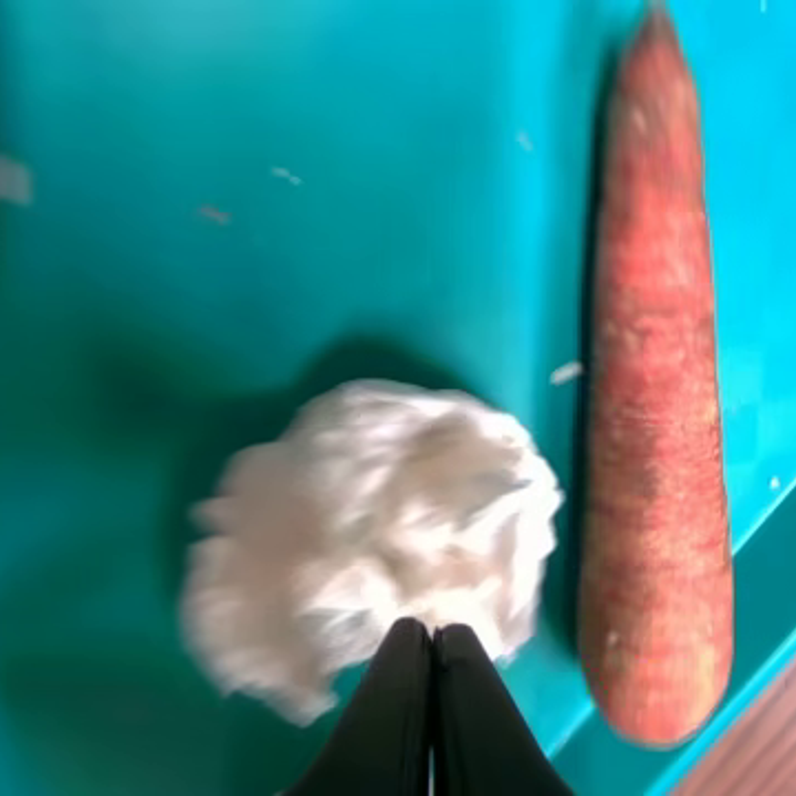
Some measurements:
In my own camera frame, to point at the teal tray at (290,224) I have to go up.
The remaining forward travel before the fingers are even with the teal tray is 0.04 m.
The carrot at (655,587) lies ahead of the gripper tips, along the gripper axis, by 0.02 m.
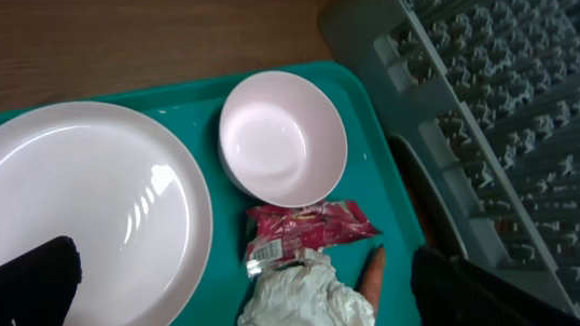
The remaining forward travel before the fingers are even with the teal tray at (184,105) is 0.23 m.
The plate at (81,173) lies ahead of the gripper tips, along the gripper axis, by 0.16 m.
